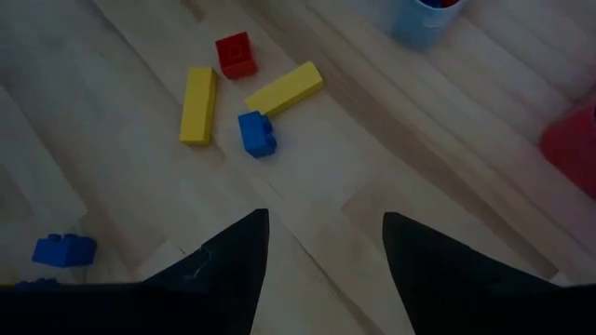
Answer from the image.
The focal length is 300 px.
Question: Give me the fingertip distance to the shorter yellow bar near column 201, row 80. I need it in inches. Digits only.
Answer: 9.1

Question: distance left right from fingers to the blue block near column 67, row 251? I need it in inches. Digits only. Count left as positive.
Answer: 8.4

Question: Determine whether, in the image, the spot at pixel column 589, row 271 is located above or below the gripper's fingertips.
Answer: below

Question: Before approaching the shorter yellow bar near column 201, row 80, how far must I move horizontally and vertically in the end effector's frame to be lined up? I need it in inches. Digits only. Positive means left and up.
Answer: 4.2, 1.3

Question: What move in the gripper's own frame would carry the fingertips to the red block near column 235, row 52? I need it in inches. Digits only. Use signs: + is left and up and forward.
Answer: 2.9, 2.3, 8.2

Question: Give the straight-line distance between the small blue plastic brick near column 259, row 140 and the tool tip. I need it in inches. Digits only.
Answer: 6.1

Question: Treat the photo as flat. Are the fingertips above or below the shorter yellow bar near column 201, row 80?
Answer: below

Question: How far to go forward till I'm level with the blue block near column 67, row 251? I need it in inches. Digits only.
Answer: 4.8

